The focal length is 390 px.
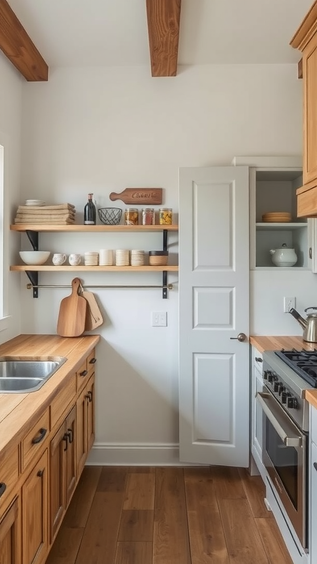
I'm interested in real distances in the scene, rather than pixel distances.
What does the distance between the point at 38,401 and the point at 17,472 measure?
25cm

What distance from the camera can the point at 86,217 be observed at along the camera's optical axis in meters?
2.59

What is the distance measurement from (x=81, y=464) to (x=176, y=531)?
0.64m

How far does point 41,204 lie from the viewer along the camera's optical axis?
8.57 ft

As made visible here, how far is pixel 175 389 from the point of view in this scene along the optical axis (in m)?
2.72

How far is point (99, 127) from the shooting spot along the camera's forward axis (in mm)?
2723

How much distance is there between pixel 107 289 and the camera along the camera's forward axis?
2.72 m

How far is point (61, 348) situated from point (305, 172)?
1.71m

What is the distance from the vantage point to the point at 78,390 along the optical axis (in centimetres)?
220

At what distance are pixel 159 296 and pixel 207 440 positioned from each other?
39.7 inches

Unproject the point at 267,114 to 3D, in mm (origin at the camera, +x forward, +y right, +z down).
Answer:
(2682, 760, -1165)

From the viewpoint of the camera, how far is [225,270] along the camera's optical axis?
250 cm

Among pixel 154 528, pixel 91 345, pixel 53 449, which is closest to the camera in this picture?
pixel 53 449

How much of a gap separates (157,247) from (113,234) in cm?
32

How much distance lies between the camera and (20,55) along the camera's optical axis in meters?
2.39

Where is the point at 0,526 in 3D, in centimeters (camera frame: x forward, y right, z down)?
(115, -47, 73)

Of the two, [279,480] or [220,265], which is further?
[220,265]

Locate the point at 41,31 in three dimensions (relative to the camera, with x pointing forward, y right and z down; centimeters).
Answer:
(232, -71, -150)

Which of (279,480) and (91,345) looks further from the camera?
(91,345)

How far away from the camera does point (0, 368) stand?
2098mm

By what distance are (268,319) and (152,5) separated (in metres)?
1.89

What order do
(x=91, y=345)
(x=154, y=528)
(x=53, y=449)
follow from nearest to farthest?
(x=53, y=449) < (x=154, y=528) < (x=91, y=345)
